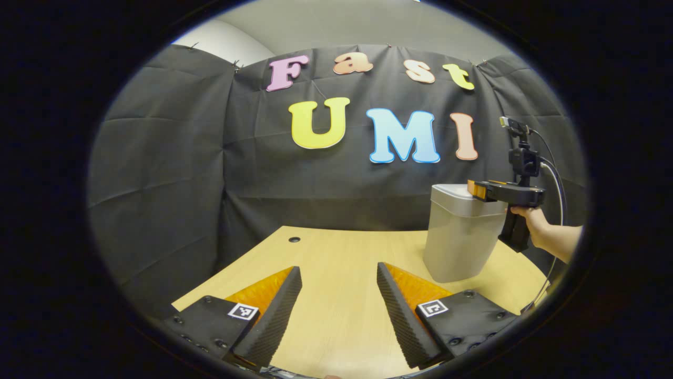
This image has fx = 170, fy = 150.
Operator: What's the camera's distance to the surface at (212, 235)? A rough figure will do. Tell me briefly.
Robot: Close to 800 millimetres.
Operator: The wooden worktop at (337, 263) or the surface at (286, 243), which one's closer? Tell me briefly.
Robot: The wooden worktop at (337, 263), it seems.
Operator: Tell me the distance from the camera to the surface at (243, 164). A rough figure will do. Answer in a sentence.
Robot: It's 891 millimetres away.
Operator: Checking: how far is the surface at (276, 112) from my camera right now? A rough figure will do. Tell me briefly.
Robot: Estimated at 832 millimetres.
